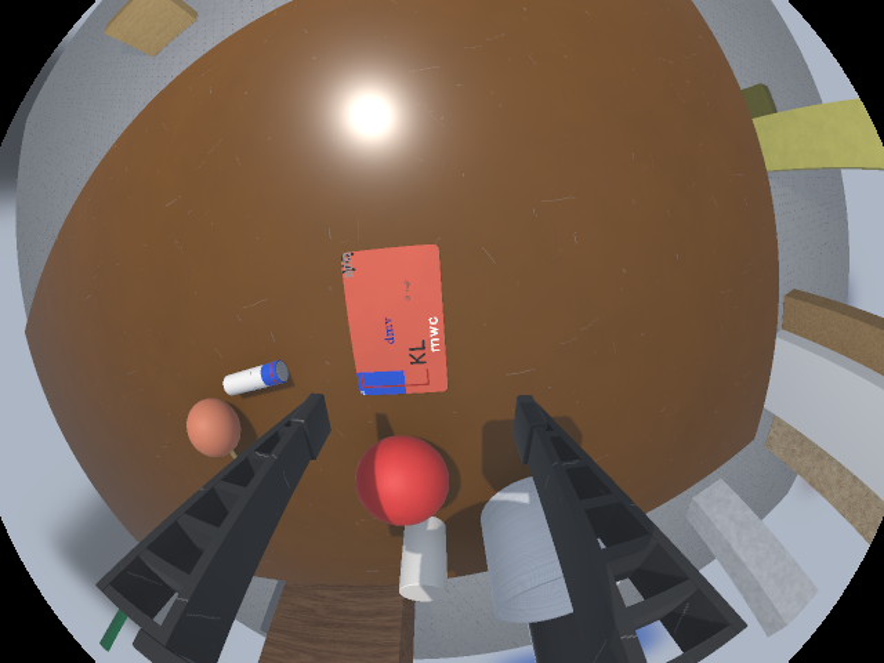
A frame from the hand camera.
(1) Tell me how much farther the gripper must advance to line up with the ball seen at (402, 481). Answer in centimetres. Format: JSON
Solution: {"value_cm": 0.9}
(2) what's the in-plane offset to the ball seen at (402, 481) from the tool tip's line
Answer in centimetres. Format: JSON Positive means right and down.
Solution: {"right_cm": -1.1, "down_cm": 4.7}
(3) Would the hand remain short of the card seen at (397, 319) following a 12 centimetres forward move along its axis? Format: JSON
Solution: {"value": false}
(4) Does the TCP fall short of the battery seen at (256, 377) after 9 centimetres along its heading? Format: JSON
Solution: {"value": false}
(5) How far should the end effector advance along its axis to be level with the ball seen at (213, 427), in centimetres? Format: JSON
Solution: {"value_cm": 2.1}
